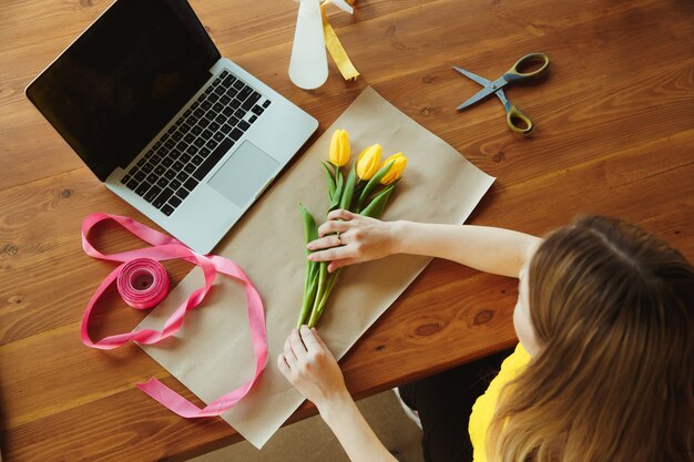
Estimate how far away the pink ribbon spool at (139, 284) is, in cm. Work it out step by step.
Edges: (116, 283), (169, 283)
Actual span across the line of sight ≈ 7.7 cm
Span in the image = 169 - 116 = 53 px
Focal length ≈ 660 px
Depth = focal length · actual span / span in the image = 660 · 7.7 / 53 = 95.9 cm
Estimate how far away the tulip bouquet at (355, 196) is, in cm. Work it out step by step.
Edges: (374, 144), (297, 326)
Actual span across the line of sight ≈ 30.8 cm
Span in the image = √((374 - 297)² + (326 - 144)²) = 198 px
Depth = focal length · actual span / span in the image = 660 · 30.8 / 198 = 102.7 cm
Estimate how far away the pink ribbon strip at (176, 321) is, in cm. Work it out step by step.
Edges: (173, 238), (174, 413)
Actual span across the line of sight ≈ 25.4 cm
Span in the image = √((174 - 173)² + (413 - 238)²) = 175 px
Depth = focal length · actual span / span in the image = 660 · 25.4 / 175 = 95.8 cm
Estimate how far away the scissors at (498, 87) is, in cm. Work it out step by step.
Edges: (452, 67), (549, 67)
Actual span across the line of sight ≈ 16.3 cm
Span in the image = 549 - 452 = 97 px
Depth = focal length · actual span / span in the image = 660 · 16.3 / 97 = 110.9 cm
